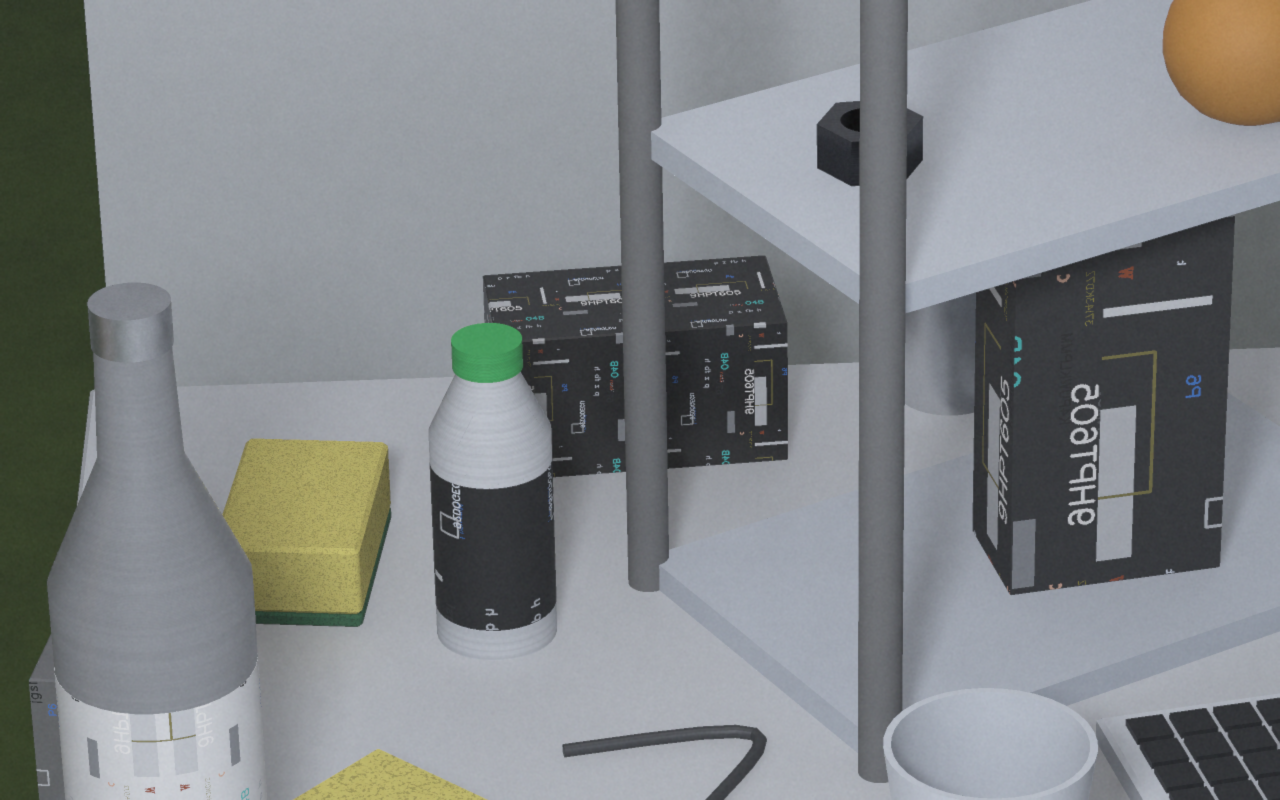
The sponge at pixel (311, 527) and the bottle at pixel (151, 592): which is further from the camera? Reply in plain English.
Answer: From the camera's viewpoint, the farther of the sponge at pixel (311, 527) and the bottle at pixel (151, 592) is the sponge.
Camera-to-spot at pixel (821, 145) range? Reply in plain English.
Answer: The scene depth at the spot at pixel (821, 145) is 2.06 m.
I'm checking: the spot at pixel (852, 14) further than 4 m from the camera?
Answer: No
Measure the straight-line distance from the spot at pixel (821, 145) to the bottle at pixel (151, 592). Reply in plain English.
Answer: In the real scene, the spot at pixel (821, 145) and the bottle at pixel (151, 592) are separated by 0.39 m, point to point.
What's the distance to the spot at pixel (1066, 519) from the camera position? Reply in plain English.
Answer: The spot at pixel (1066, 519) has a depth from the camera of 2.16 m.
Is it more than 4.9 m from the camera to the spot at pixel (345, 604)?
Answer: No
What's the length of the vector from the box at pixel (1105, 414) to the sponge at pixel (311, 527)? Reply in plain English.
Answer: The 3D distance between the box at pixel (1105, 414) and the sponge at pixel (311, 527) comes to 0.35 m.
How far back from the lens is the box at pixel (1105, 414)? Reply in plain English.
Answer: The box at pixel (1105, 414) lies at roughly 2.14 m from the camera.
